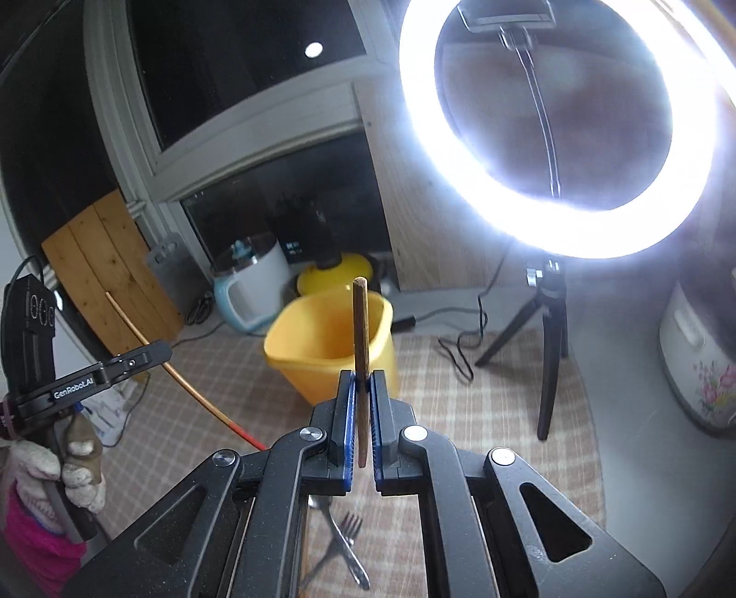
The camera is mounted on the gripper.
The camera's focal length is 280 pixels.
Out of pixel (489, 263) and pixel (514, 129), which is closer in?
pixel (514, 129)
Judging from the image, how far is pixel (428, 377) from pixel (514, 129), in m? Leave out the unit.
0.330
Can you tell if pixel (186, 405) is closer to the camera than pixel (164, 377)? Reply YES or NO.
YES
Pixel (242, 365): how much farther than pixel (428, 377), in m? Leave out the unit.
0.122
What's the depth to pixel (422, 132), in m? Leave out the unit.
0.224
